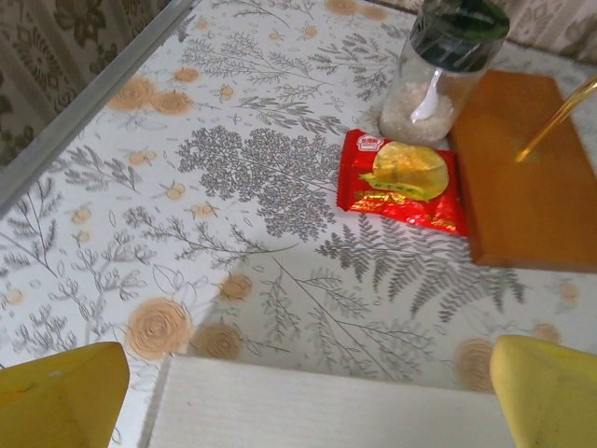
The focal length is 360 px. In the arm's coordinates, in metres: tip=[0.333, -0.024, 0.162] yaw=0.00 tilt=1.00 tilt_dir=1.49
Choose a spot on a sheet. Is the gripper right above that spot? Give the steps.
Sheet: pixel (317, 411)
Spot straight below the gripper: (283, 401)
Error right in the picture ≈ 0.018 m
Error up in the picture ≈ -0.004 m
Picture right, in the arm's axes = (cos(yaw), sin(yaw)) = (cos(0.00), sin(0.00)) = (1.000, 0.000)
Picture up, in the arm's axes = (-sin(yaw), cos(yaw)) = (0.000, 1.000)
Move = error right * picture right + error up * picture up = 0.018 * (1.000, 0.000) + (-0.004) * (0.000, 1.000) = (0.018, -0.004) m
Goal = tip + move = (0.333, -0.024) + (0.018, -0.004) = (0.351, -0.028) m
Length of the move = sqrt(0.018^2 + (-0.004)^2) = 0.018 m
Lined up (within 0.02 m)? 0.018 < 0.02, so yes
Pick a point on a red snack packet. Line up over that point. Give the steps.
Red snack packet: pixel (401, 182)
Spot straight below the gripper: (283, 401)
Error right in the picture ≈ 0.091 m
Error up in the picture ≈ 0.157 m
Picture right, in the arm's axes = (cos(yaw), sin(yaw)) = (cos(0.00), sin(0.00)) = (1.000, 0.000)
Picture up, in the arm's axes = (-sin(yaw), cos(yaw)) = (0.000, 1.000)
Move = error right * picture right + error up * picture up = 0.091 * (1.000, 0.000) + 0.157 * (0.000, 1.000) = (0.091, 0.157) m
Goal = tip + move = (0.333, -0.024) + (0.091, 0.157) = (0.424, 0.133) m
Length of the move = sqrt(0.091^2 + 0.157^2) = 0.181 m
Lined up to begin with (within 0.02 m)? 0.181 >= 0.02, so no
